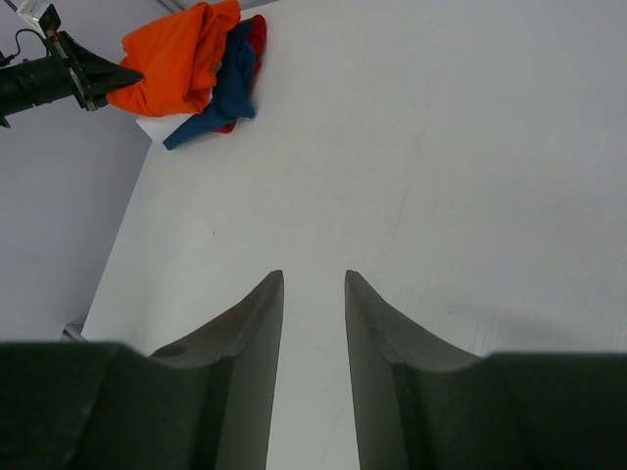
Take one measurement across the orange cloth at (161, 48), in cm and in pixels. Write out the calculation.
Physical span ≈ 15.5 cm
Edge pixels: (126, 35), (216, 68)
Apparent span = √((216 - 126)² + (68 - 35)²) = 96 px
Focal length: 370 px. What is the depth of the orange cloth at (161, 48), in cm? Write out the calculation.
Depth = focal length · physical span / apparent span = 370 · 15.5 / 96 = 59.7 cm
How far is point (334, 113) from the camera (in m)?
0.531
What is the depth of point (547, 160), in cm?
35.7
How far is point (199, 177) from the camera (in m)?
0.659
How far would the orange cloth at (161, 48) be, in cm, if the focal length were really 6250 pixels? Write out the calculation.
Depth = focal length · physical span / apparent span = 6250 · 15.5 / 96 = 1009.1 cm
